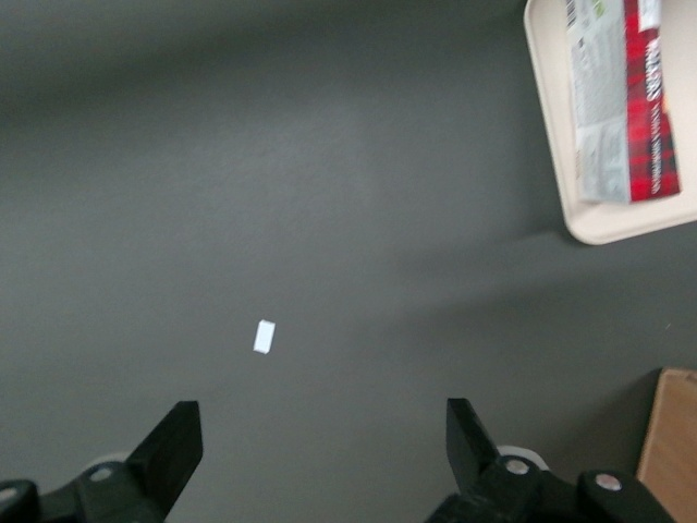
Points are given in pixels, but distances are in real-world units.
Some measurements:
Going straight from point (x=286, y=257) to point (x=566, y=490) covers 40.2 cm.
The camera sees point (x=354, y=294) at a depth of 47.9 cm.
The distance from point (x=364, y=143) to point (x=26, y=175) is 39.1 cm.
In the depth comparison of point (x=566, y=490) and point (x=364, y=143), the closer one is point (x=566, y=490).
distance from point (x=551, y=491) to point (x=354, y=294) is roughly 38.3 cm
